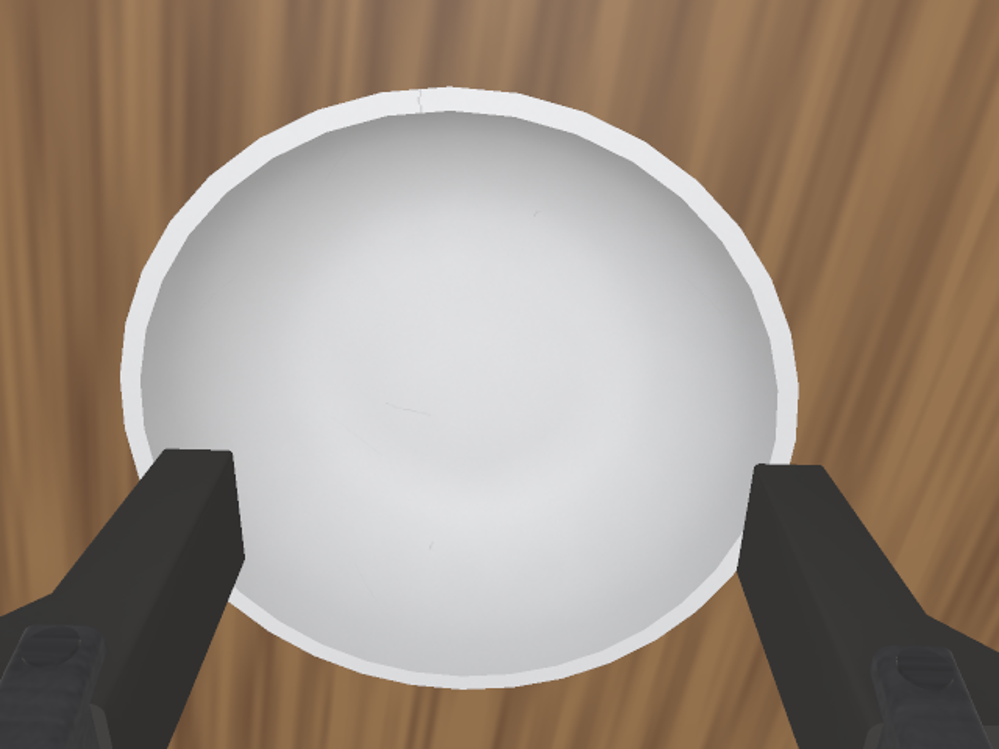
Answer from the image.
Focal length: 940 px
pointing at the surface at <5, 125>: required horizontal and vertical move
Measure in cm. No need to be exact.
8 cm to the left, then 4 cm up

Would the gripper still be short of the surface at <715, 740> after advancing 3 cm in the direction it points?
yes

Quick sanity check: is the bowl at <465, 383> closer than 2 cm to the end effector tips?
no

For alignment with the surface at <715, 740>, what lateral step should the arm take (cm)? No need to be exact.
5 cm to the right

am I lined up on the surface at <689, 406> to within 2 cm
no

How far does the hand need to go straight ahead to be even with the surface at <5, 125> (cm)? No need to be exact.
6 cm

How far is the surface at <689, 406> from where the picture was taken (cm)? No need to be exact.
16 cm

